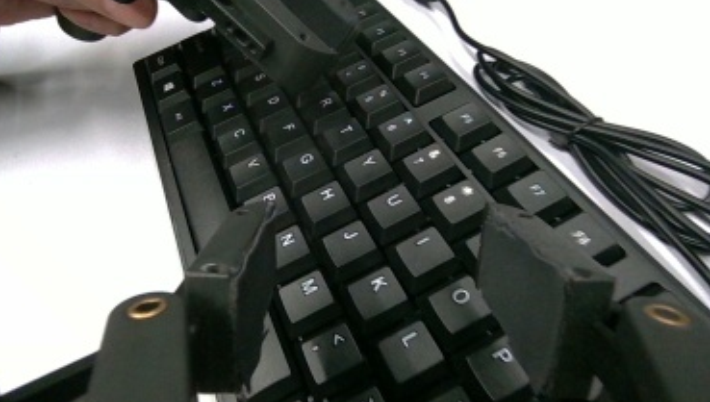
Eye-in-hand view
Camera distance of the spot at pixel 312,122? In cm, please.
17.0
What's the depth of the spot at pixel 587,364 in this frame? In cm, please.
6.7
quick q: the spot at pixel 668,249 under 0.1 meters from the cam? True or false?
False.
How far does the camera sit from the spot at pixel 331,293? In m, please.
0.128
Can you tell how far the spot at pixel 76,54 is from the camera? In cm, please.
25.6
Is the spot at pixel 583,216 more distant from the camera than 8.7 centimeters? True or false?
True.
